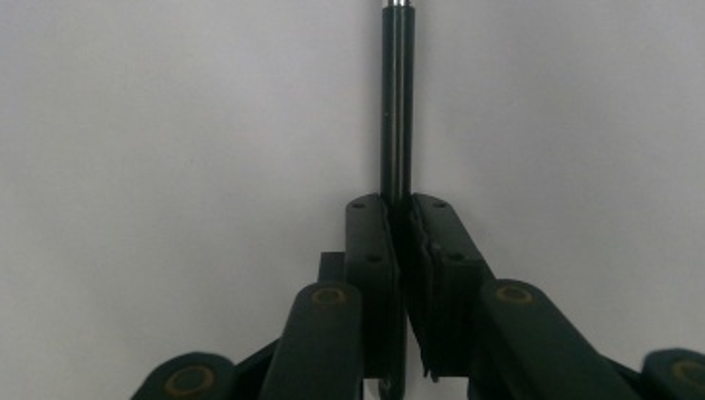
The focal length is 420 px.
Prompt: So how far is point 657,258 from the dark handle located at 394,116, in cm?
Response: About 8.3 cm.

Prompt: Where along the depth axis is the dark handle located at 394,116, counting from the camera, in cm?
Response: About 9.8 cm.

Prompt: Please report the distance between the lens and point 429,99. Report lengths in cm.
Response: About 10.7 cm.

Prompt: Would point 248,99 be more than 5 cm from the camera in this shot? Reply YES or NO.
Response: YES.

